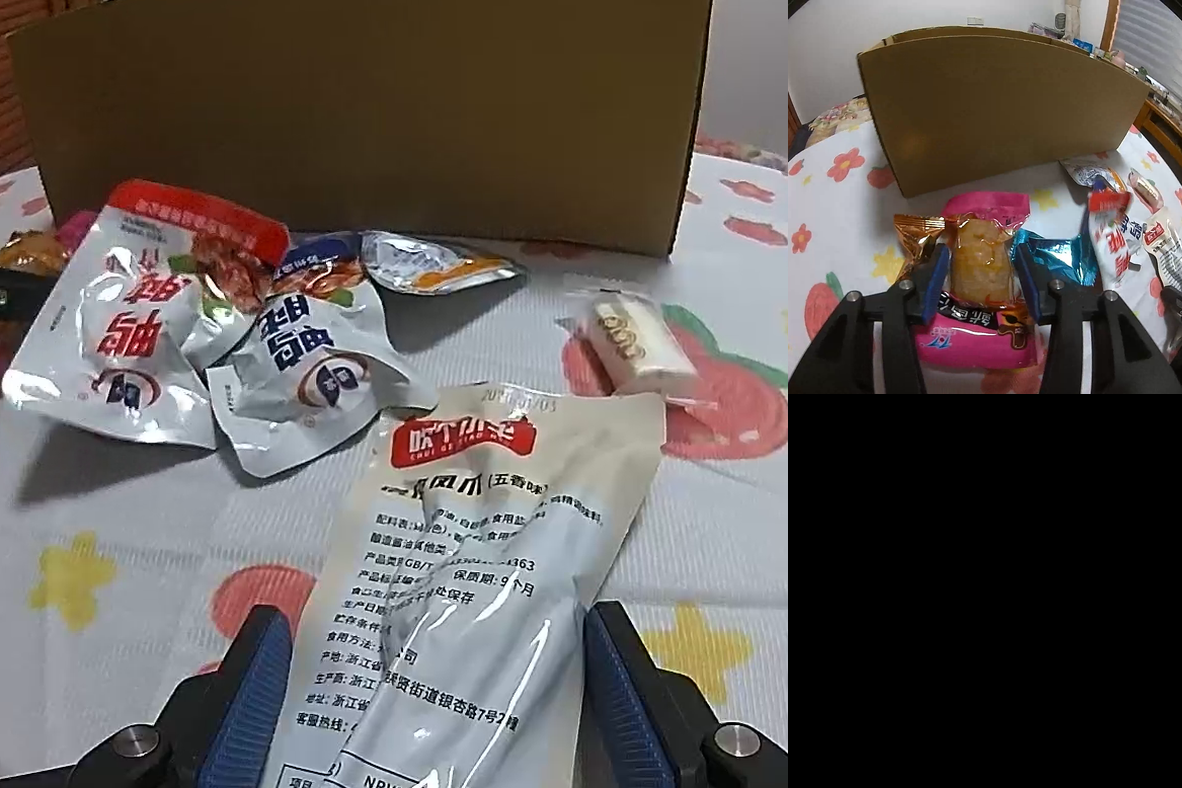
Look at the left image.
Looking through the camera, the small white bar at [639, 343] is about 17.8 cm away.
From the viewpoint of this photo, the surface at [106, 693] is 11.4 cm away.
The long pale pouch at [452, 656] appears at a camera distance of 10.1 cm.
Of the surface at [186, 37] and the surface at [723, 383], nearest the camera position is the surface at [723, 383].
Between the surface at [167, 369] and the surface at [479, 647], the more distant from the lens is the surface at [167, 369].
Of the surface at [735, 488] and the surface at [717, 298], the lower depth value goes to the surface at [735, 488].
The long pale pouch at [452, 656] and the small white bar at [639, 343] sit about 11.8 cm from each other.
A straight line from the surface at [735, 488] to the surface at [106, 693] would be 16.6 cm long.
